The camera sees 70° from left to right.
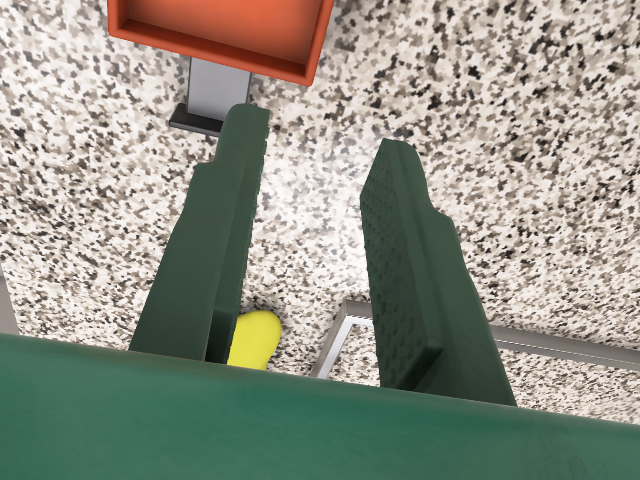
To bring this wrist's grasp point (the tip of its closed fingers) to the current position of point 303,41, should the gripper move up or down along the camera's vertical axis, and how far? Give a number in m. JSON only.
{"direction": "up", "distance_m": 0.069}

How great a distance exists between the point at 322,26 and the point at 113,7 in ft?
0.313

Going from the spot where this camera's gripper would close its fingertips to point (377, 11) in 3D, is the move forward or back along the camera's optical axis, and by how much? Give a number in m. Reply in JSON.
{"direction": "forward", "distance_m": 0.113}

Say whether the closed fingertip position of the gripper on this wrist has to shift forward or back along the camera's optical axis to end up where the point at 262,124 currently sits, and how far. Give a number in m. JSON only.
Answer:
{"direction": "back", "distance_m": 0.027}

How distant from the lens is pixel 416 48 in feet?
0.881

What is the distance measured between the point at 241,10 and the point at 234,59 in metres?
0.025

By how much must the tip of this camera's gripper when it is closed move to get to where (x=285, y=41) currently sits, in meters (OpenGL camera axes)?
(-0.017, 0.069, -0.094)

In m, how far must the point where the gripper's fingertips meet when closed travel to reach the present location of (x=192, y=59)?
0.154

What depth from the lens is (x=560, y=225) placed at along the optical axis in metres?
0.357

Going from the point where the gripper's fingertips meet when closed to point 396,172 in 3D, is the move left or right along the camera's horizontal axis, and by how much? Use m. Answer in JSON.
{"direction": "right", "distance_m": 0.020}

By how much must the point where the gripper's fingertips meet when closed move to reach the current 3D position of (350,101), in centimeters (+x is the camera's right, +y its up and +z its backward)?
(2.0, 5.5, -14.7)

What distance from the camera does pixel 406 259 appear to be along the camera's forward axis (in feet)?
0.304

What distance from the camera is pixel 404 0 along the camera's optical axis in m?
0.252

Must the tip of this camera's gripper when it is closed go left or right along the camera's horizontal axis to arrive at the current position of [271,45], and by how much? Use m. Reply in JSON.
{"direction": "left", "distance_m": 0.024}

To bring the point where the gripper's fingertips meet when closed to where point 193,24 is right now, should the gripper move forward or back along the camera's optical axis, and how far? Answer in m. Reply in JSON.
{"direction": "forward", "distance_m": 0.089}

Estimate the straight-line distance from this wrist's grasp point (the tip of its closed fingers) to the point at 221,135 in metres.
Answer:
0.042

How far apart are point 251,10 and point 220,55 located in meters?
0.028

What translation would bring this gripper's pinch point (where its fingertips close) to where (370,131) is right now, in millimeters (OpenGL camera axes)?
(34, 39, -161)

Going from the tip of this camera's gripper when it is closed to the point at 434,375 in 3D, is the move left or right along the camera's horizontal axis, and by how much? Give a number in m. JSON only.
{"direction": "right", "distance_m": 0.020}

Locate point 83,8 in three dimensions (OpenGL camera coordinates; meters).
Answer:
(-0.131, 0.128, -0.254)
